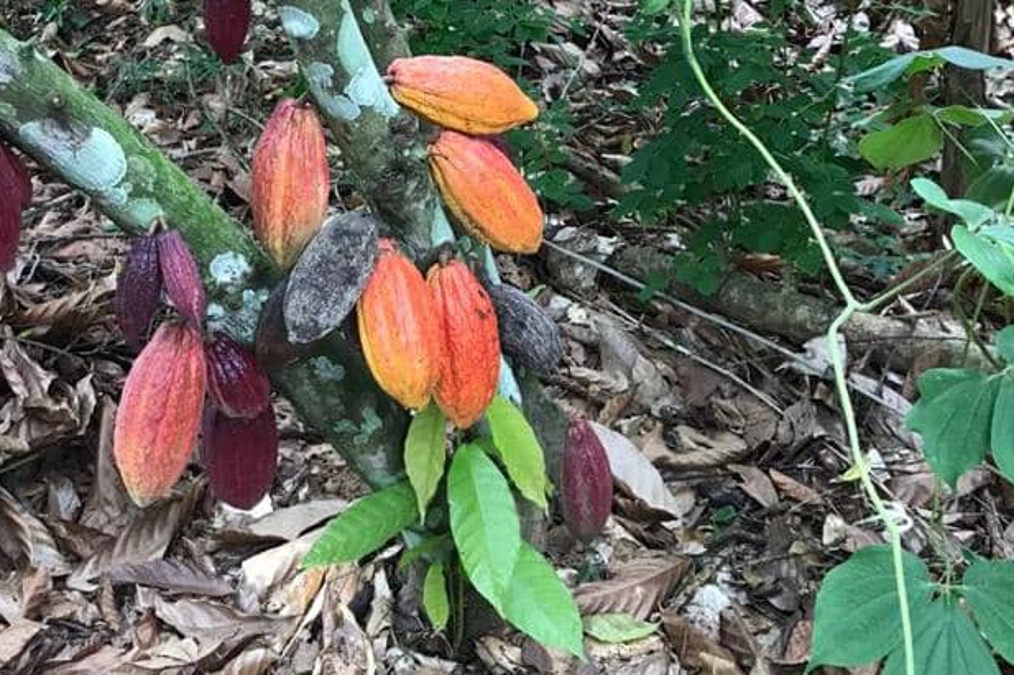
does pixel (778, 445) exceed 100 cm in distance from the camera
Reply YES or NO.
YES
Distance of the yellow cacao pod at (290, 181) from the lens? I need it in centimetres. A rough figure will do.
142 cm
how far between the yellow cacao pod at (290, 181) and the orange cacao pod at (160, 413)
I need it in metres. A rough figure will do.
0.25 m
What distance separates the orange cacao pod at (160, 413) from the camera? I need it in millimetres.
1434 mm
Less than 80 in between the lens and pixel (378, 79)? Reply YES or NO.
YES
